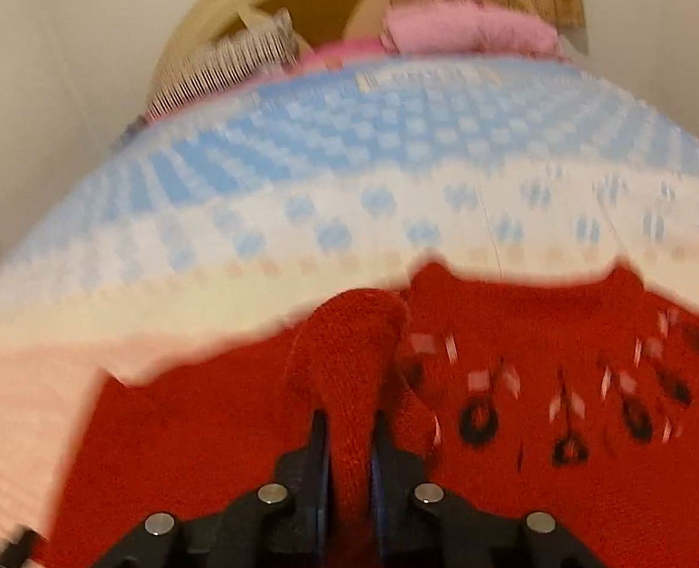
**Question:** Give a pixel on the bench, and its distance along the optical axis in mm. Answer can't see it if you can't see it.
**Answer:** can't see it

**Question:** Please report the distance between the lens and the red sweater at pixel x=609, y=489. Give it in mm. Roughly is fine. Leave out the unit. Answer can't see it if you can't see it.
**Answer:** 117

